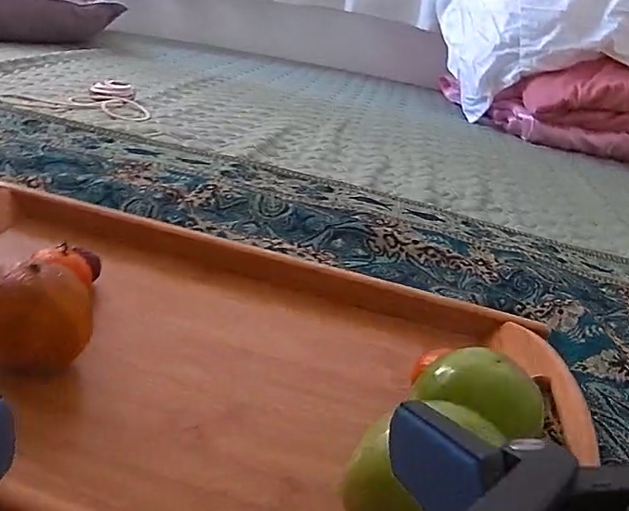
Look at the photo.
Measured point to point, the wooden tray seen at x=213, y=435 and the point at x=524, y=55 are 121.4 centimetres apart.
Looking through the camera, the wooden tray seen at x=213, y=435 is about 27.2 centimetres away.
The point at x=524, y=55 has a depth from the camera of 129.5 centimetres.
The point at x=374, y=124 appears at a camera distance of 110.6 centimetres.
In camera coordinates, the point at x=142, y=111 has a depth of 84.5 centimetres.
